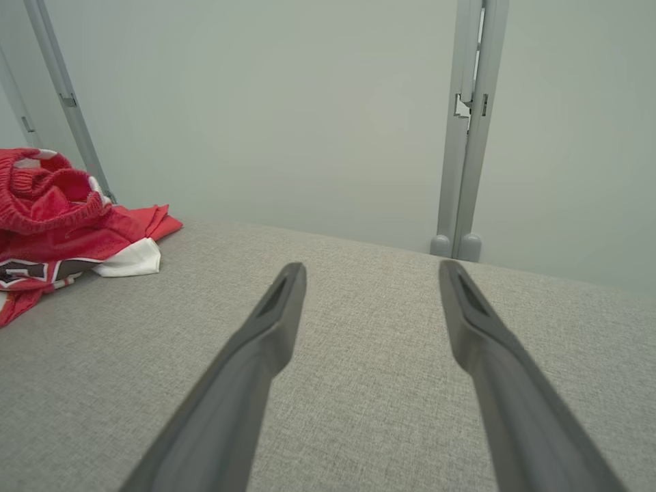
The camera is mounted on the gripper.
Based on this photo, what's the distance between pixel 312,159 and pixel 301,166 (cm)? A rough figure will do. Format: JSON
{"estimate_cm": 3}
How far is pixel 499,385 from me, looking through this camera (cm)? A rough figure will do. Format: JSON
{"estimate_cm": 6}
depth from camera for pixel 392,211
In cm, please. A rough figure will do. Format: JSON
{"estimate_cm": 67}
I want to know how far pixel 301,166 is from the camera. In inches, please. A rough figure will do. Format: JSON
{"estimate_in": 28}
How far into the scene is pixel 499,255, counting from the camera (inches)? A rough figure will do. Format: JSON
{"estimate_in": 25}
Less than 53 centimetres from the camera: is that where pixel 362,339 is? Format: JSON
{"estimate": true}
